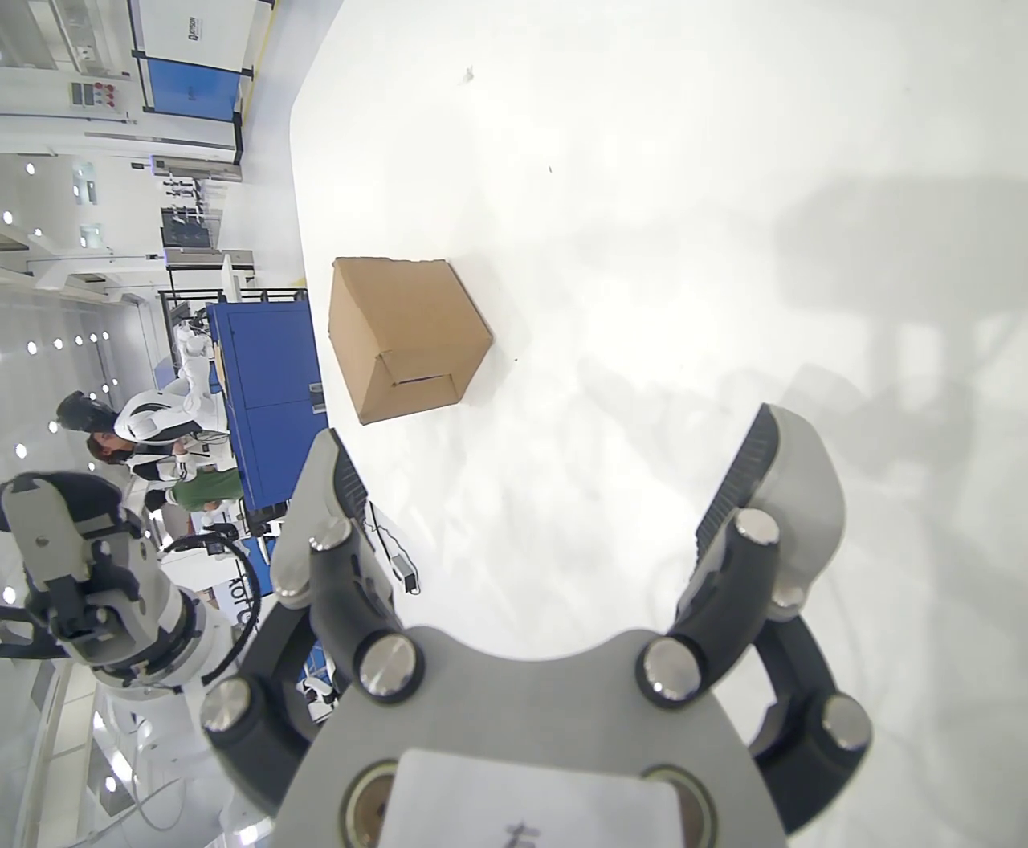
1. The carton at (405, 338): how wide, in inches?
4.2 inches.
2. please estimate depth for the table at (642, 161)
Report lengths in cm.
16.4 centimetres.
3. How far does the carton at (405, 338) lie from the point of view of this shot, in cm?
22.9 centimetres.
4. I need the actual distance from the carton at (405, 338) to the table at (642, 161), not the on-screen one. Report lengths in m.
0.153 metres.
